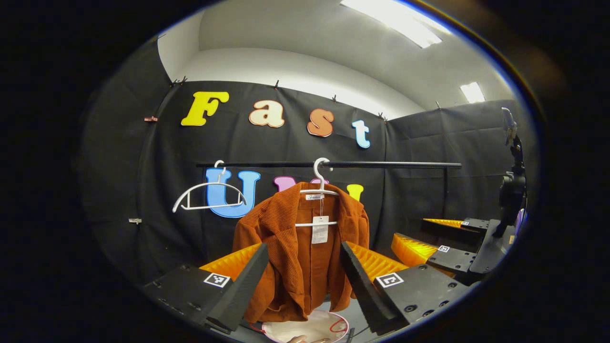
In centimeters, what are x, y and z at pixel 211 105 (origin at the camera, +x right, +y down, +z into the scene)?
(-66.6, -55.7, 84.1)

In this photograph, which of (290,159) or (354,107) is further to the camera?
(354,107)

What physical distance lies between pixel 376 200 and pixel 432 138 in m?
0.703

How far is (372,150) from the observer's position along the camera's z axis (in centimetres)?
114.3

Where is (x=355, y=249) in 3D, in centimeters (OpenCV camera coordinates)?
(4.9, 8.3, 12.5)

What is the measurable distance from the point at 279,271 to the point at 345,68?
8.441ft

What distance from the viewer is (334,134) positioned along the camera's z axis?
1.091 m

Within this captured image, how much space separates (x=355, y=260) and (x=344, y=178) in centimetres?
94.0

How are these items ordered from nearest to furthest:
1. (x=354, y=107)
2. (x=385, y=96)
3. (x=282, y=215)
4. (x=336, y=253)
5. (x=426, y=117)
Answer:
(x=282, y=215), (x=336, y=253), (x=426, y=117), (x=354, y=107), (x=385, y=96)

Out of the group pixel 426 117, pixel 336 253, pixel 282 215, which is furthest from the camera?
pixel 426 117

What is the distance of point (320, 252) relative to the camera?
38.5 cm

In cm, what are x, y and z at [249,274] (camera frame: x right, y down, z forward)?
(-4.2, 8.6, 8.6)

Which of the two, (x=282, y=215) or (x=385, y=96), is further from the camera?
(x=385, y=96)

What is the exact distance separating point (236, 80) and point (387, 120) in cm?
150.4

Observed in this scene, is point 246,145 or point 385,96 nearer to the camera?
point 246,145

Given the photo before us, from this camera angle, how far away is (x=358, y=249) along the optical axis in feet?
0.404

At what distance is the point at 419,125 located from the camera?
2.810 feet

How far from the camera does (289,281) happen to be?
0.286 metres

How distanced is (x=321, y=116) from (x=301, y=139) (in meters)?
0.288

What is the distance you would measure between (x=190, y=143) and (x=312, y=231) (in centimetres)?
93.9

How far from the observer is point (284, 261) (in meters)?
0.308

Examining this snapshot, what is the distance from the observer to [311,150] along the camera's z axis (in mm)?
1026

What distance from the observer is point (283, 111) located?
102.9 centimetres
